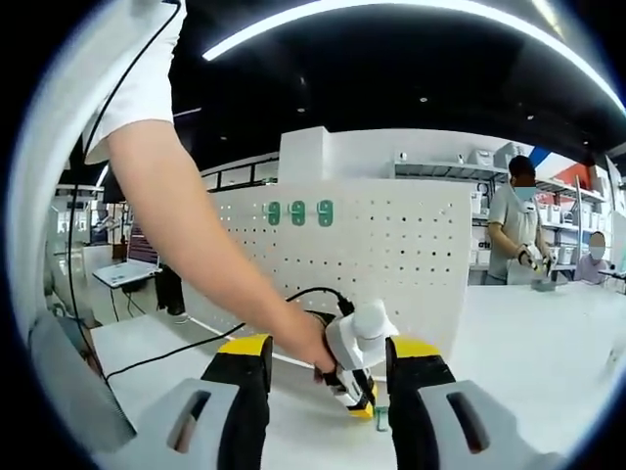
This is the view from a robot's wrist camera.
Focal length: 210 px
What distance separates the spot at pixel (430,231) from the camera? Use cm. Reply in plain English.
The depth of the spot at pixel (430,231) is 29.4 cm.

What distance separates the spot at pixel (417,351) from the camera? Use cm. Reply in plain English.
The depth of the spot at pixel (417,351) is 8.0 cm.

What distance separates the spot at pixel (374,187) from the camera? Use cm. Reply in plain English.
The depth of the spot at pixel (374,187) is 32.1 cm.

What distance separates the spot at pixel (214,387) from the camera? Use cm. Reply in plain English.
The depth of the spot at pixel (214,387) is 5.0 cm.

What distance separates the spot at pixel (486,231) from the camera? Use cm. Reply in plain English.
The depth of the spot at pixel (486,231) is 218.1 cm.

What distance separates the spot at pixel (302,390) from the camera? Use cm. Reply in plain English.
The depth of the spot at pixel (302,390) is 30.4 cm.

